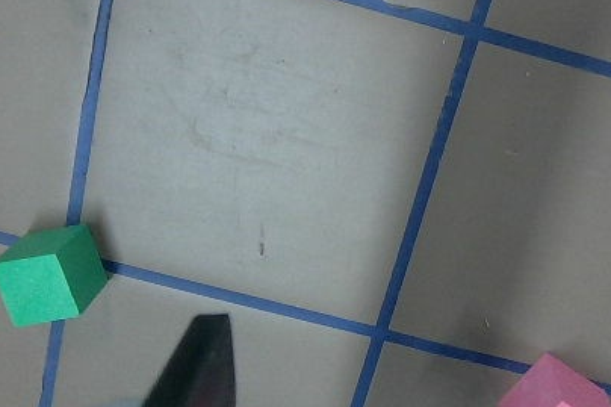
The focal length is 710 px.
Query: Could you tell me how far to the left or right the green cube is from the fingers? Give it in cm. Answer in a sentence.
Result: Lining my fingers up with the green cube takes a sideways move of 24.5 centimetres to the left.
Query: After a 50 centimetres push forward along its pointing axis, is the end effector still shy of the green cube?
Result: No
